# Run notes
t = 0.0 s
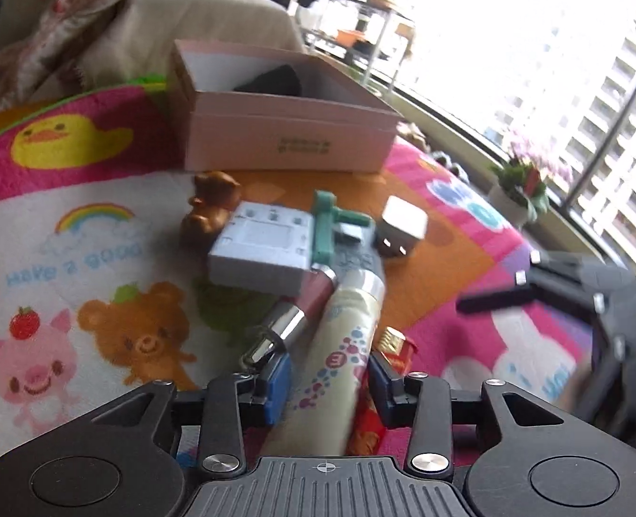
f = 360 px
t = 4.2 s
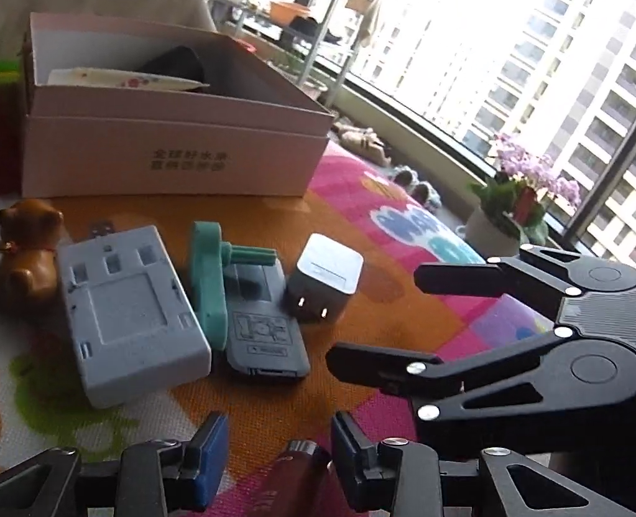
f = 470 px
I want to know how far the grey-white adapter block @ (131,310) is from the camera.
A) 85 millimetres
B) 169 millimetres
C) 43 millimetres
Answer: B
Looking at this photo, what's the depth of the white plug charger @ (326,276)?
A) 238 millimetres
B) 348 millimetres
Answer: A
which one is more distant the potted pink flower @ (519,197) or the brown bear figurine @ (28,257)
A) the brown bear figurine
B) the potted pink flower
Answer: B
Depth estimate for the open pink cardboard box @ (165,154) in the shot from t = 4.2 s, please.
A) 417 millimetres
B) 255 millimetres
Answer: B
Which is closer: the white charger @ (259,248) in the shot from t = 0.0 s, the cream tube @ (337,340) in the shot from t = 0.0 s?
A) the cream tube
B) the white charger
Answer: A
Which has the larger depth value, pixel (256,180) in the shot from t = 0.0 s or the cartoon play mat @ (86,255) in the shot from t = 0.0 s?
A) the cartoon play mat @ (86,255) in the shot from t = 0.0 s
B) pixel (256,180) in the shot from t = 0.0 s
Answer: B
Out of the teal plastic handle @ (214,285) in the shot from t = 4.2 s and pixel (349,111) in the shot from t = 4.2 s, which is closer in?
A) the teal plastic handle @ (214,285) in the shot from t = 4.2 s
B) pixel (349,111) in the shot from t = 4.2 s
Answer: A
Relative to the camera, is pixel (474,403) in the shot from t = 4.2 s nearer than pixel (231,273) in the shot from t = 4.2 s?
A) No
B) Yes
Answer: B
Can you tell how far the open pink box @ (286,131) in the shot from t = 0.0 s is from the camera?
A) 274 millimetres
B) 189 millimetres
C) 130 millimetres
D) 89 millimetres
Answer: A
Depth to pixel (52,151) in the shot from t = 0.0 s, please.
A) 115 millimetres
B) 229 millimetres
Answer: B
